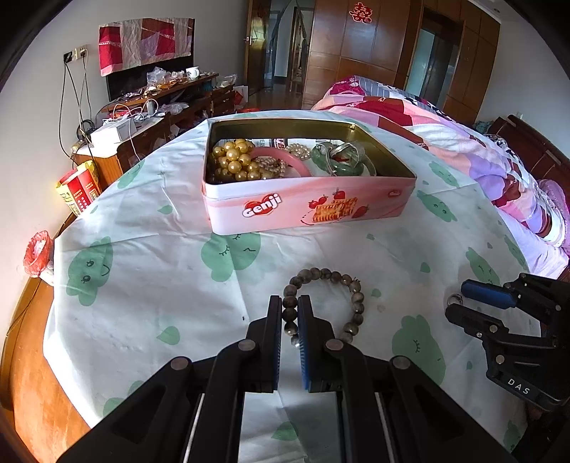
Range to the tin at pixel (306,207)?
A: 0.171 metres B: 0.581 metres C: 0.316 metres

A

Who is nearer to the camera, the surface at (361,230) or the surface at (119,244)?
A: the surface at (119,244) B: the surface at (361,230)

A

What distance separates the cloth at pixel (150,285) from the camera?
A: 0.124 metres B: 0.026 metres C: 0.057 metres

A

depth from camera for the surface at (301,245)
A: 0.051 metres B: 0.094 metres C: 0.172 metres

C

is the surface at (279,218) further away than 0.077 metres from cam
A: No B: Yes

B

